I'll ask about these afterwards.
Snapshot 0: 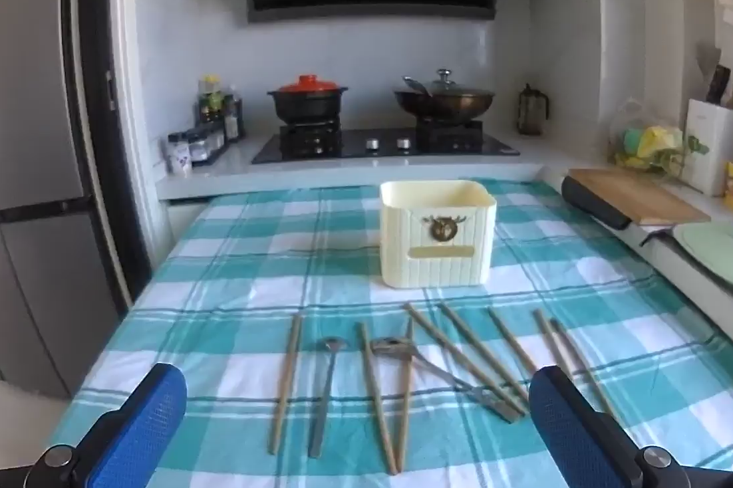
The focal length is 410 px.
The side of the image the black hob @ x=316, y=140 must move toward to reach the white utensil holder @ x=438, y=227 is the right.
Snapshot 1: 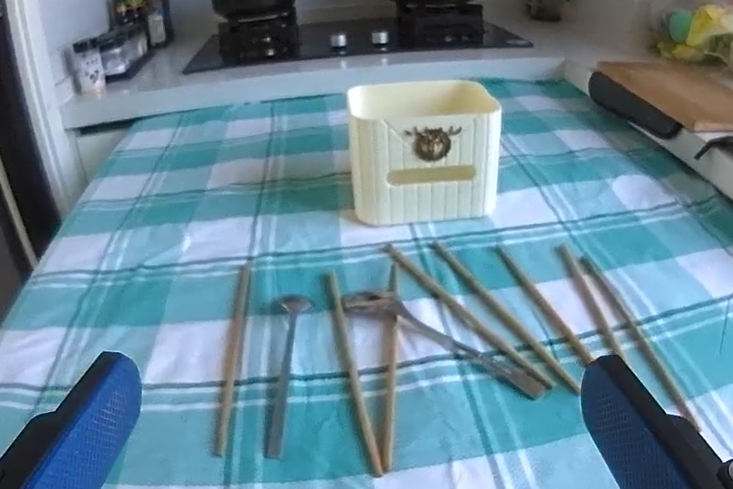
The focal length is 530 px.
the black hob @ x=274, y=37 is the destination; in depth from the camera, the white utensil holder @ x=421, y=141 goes farther
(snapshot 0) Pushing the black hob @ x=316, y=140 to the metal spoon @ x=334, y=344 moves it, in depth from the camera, closer
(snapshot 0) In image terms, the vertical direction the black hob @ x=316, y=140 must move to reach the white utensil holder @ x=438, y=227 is down.
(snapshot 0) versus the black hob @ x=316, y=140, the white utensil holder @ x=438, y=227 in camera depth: closer
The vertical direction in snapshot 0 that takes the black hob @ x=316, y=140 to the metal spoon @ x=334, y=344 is down.
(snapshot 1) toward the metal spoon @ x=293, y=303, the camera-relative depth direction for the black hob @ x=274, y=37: closer
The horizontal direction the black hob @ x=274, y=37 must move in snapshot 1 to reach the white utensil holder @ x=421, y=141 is right.
